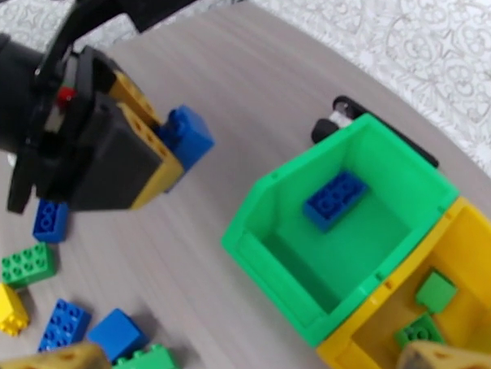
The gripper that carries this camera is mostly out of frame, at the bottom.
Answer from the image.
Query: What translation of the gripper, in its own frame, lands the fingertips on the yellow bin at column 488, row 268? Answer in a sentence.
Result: In the tool frame, the offset from the fingertips to the yellow bin at column 488, row 268 is 220 millimetres to the right, 93 millimetres down and 143 millimetres forward.
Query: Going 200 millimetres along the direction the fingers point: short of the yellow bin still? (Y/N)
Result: N
